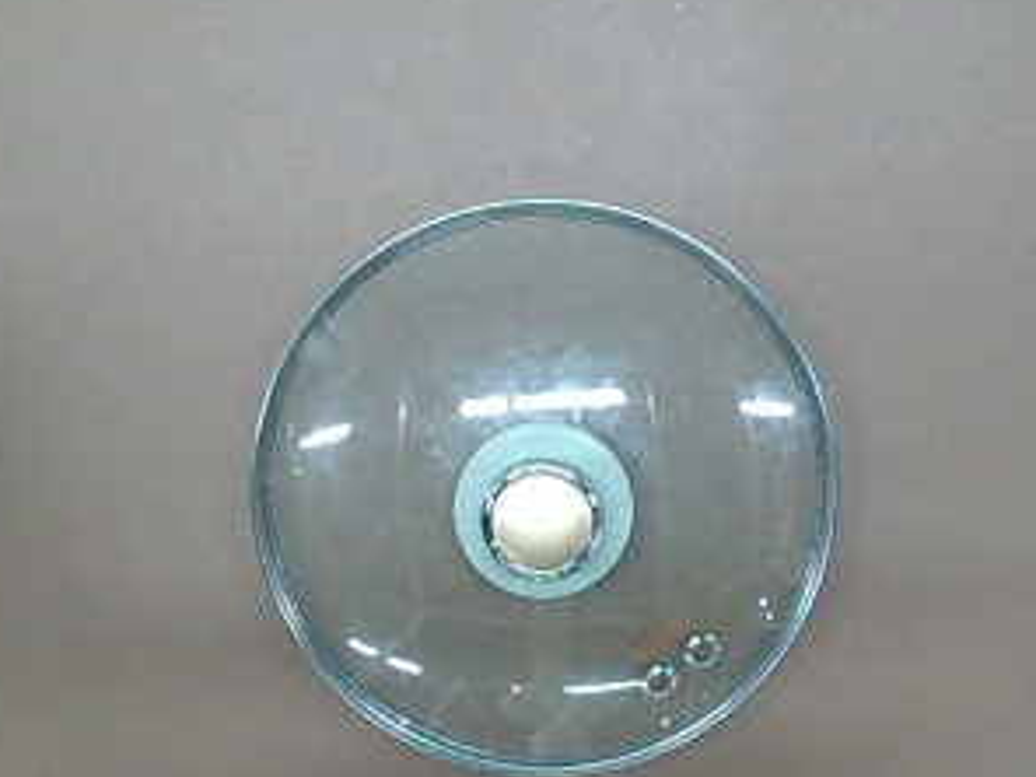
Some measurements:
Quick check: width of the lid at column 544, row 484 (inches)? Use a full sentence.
The lid at column 544, row 484 has a width of 9.4 in.
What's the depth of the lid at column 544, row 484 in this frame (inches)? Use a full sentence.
The depth at the lid at column 544, row 484 is 20.2 in.
